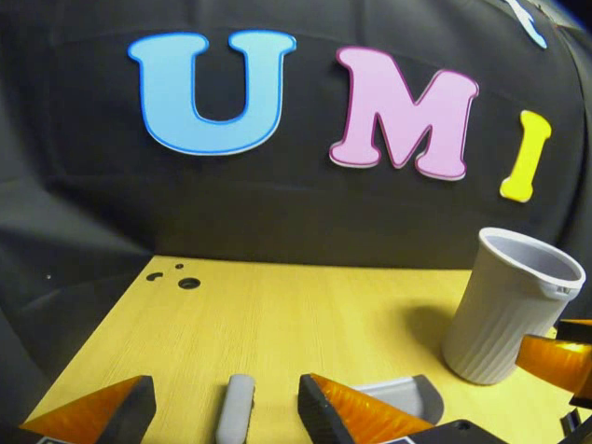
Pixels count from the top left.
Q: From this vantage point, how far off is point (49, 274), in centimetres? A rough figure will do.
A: 57 cm
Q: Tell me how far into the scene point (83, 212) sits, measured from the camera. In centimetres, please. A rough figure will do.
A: 59 cm
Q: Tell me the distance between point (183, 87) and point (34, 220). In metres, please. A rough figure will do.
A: 0.51 m
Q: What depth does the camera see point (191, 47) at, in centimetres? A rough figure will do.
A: 48 cm
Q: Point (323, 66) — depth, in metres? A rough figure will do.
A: 0.53 m
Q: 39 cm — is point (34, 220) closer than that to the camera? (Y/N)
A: N
